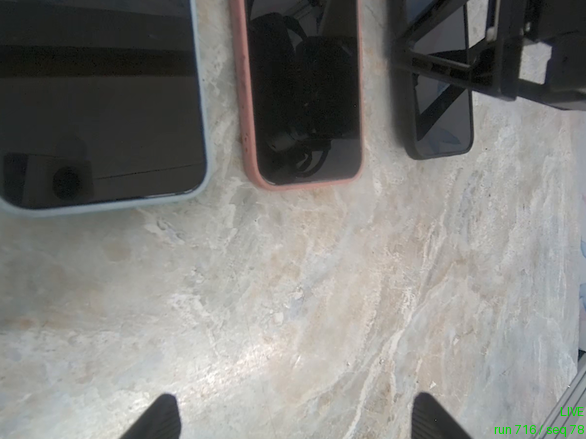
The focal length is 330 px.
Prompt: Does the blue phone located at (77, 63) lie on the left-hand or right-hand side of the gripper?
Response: Left

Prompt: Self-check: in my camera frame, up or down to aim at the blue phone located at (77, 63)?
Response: Up

